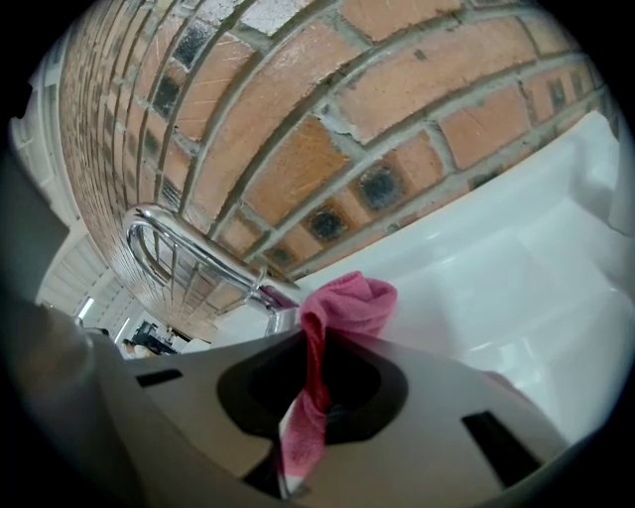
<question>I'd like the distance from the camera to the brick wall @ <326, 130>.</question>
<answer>About 10.0 cm from the camera.</answer>
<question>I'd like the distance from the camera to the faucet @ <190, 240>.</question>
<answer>About 10.4 cm from the camera.</answer>
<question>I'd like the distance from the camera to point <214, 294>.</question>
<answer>About 34.3 cm from the camera.</answer>
